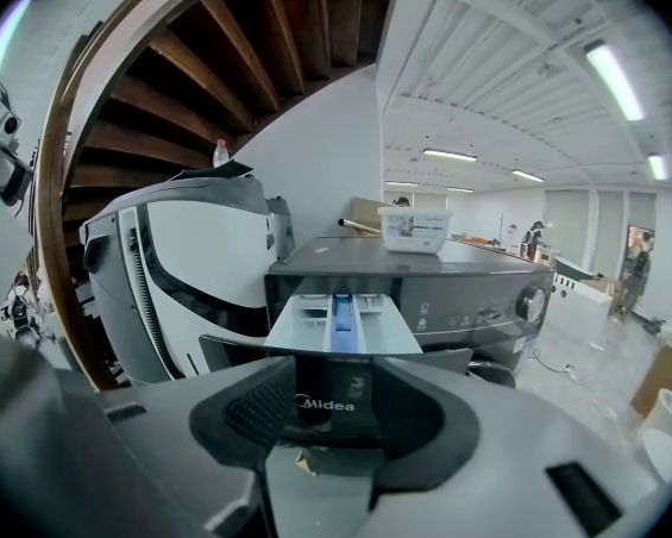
- does the spot at pixel (484, 323) sit further than 200 millimetres away from the lens
Yes or no?
= yes
- How far from the camera would you say the spot at pixel (302, 177) is? In mm, please. Digits only.
= 1513
- How far does the spot at pixel (282, 324) lie from the point of view of this shot? In mm, please. Digits only.
= 174
- What's the depth of the spot at pixel (439, 176) in this frame? In mm, please. Digits only.
= 4553
- Estimate depth: the spot at pixel (214, 320). In mm, please. Digits only.
= 415
- please estimate depth for the spot at pixel (313, 313)
In mm, please. Digits only.
= 260
- How far is the spot at pixel (308, 231) from me, looking through this camera? In mm, please. Digits only.
= 1643
